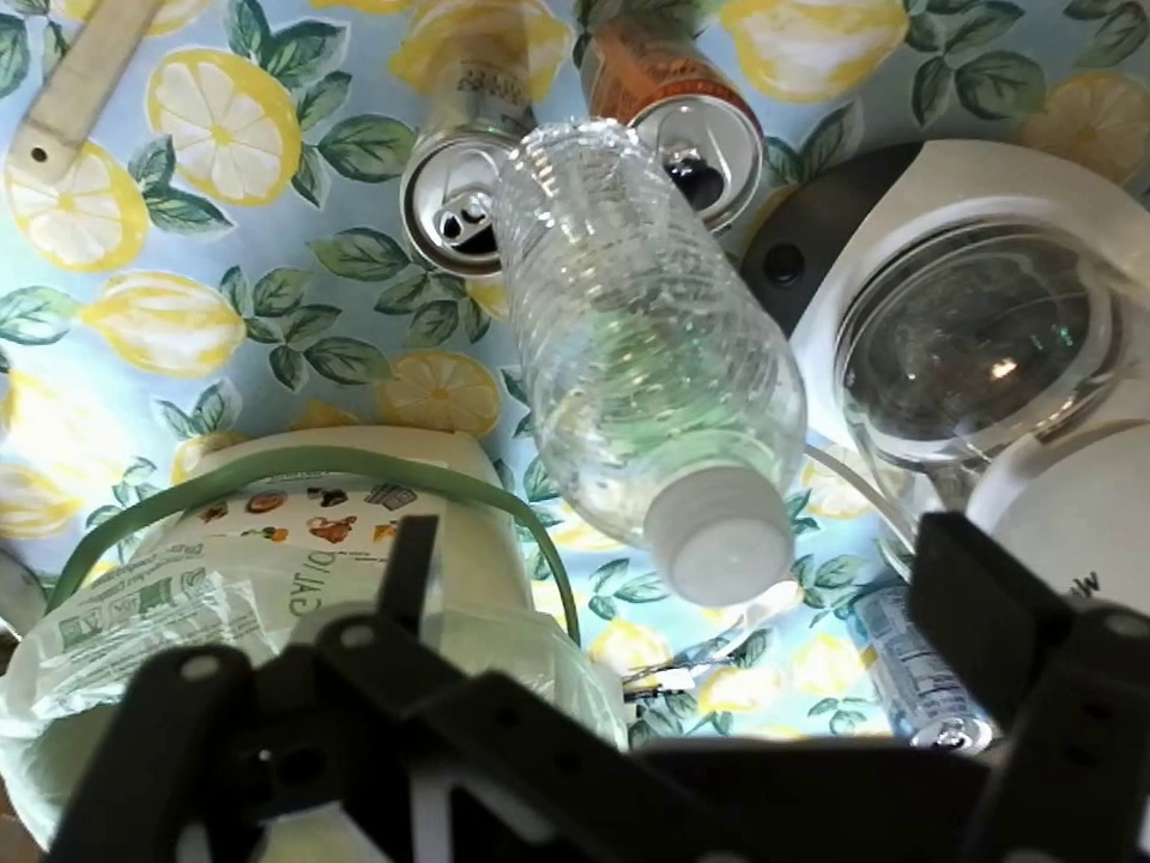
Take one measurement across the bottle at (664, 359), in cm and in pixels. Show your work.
Real size ≈ 6.2 cm
Opposite edges: (527, 387), (783, 336)
Apparent size = √((783 − 527)² + (387 − 336)²) = 261 px
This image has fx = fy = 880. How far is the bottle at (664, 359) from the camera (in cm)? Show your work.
Depth = focal length × real size / apparent size = 880 × 6.2 / 261 = 20.9 cm
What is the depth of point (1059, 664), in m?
0.100
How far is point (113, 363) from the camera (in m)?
0.534
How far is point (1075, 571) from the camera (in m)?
0.292
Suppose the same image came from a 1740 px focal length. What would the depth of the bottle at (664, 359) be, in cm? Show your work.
Depth = focal length × real size / apparent size = 1740 × 6.2 / 261 = 41.3 cm
